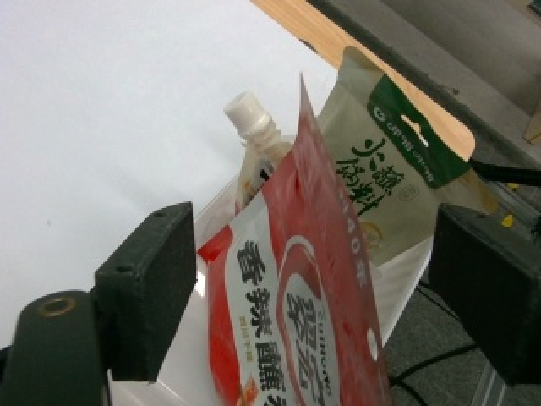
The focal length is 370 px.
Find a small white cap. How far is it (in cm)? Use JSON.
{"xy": [249, 115], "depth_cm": 17.7}
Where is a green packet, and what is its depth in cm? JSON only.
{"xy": [403, 173], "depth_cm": 25.2}
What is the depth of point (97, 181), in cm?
30.7
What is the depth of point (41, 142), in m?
0.307
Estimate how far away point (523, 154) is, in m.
1.363
